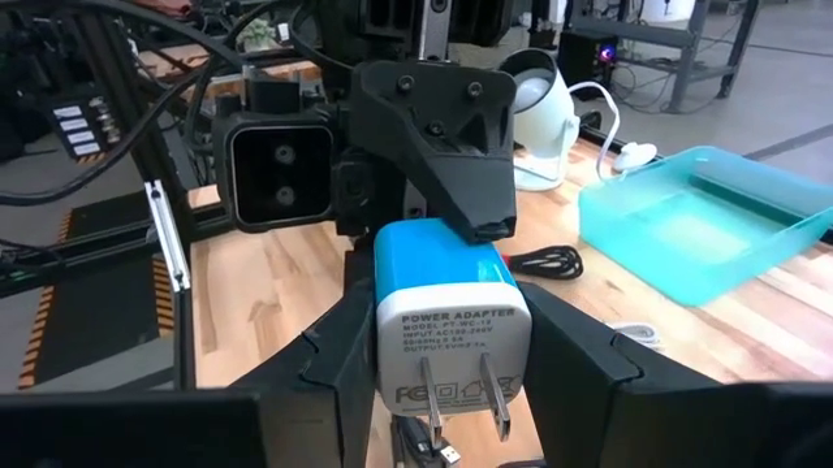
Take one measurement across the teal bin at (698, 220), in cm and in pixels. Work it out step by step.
Actual size ~ 26.6 cm
Opposite edges: (611, 257), (814, 183)
Apparent size = sqrt((814 - 611)**2 + (257 - 183)**2) = 216 px
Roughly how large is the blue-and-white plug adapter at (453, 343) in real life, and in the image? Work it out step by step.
Actual size ~ 4.3 cm
Opposite edges: (451, 228), (455, 412)
Apparent size = sqrt((455 - 451)**2 + (412 - 228)**2) = 184 px
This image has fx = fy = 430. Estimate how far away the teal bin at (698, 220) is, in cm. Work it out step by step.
Distance = focal length * actual size / apparent size = 430 * 26.6 / 216 = 53.0 cm
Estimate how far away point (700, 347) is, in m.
0.41
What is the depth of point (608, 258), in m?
0.53
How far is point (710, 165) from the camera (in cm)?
61.7
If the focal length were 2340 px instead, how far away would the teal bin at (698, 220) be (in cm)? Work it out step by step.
Distance = focal length * actual size / apparent size = 2340 * 26.6 / 216 = 288.2 cm
